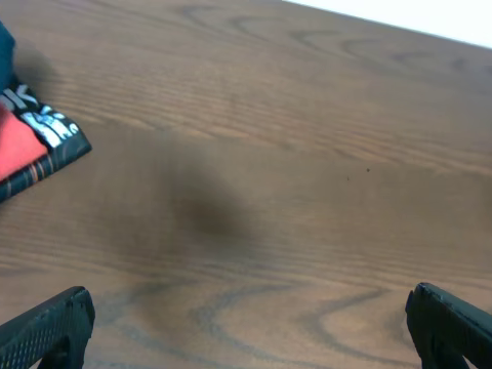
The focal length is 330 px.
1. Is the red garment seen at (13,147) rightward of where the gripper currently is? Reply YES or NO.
NO
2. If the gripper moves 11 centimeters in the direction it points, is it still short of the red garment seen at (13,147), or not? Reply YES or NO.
YES
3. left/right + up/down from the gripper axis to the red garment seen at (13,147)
22.5 centimeters left and 3.3 centimeters down
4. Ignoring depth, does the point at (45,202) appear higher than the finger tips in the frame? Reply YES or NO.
YES
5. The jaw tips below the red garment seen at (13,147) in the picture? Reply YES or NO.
YES
